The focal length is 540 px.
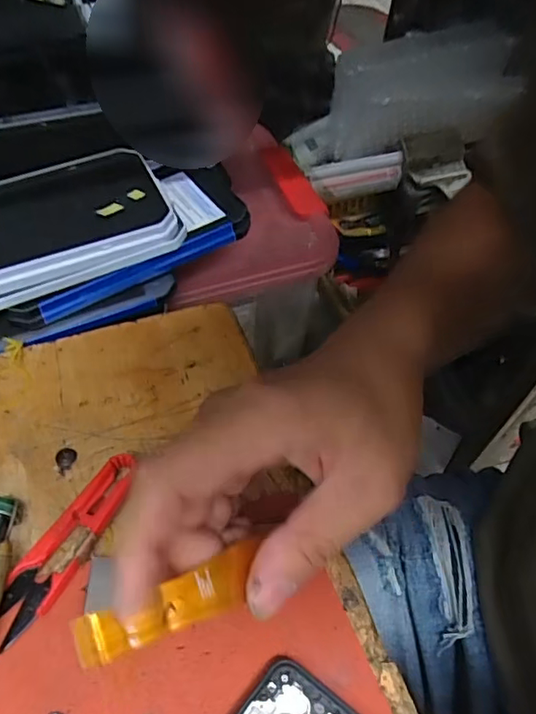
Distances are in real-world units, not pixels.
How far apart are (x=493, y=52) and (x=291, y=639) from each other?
0.542 meters

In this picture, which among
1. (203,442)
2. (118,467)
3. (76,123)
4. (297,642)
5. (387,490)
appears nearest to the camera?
(203,442)

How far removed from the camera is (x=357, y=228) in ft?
1.988

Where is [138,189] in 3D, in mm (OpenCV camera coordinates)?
(-88, -107, 375)

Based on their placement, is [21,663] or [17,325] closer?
[21,663]

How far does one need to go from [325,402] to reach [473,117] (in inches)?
18.68

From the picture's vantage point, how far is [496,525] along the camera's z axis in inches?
14.75

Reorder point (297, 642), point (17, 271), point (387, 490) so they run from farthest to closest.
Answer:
point (17, 271)
point (297, 642)
point (387, 490)

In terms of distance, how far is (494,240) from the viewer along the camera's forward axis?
1.016ft

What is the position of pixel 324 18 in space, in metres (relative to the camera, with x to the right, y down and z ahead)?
(0.071, -0.439, 0.798)

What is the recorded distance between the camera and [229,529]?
0.692ft

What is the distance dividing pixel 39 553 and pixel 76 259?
0.579 ft

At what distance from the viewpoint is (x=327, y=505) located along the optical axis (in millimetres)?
193

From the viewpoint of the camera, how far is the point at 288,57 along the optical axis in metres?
0.809

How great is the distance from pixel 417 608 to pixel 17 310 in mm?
334

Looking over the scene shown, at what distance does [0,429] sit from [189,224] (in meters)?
0.186

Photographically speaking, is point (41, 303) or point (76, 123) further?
point (76, 123)

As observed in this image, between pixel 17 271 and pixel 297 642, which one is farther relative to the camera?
pixel 17 271

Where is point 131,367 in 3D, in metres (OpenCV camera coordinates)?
(-0.080, 0.009, 0.312)

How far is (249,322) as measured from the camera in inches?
17.75

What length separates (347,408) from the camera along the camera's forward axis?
0.195 m

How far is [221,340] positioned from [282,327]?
0.517 ft

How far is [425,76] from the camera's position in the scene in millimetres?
534
